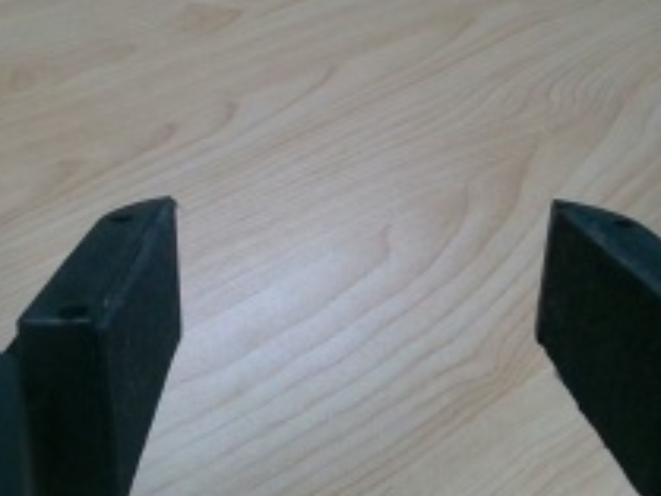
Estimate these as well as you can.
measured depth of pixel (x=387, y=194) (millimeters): 313
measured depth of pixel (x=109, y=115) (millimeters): 304
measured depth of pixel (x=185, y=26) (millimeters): 353
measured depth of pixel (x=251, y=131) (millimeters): 318
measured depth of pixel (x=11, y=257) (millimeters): 251
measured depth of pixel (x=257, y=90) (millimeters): 335
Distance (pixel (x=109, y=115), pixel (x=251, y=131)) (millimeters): 65
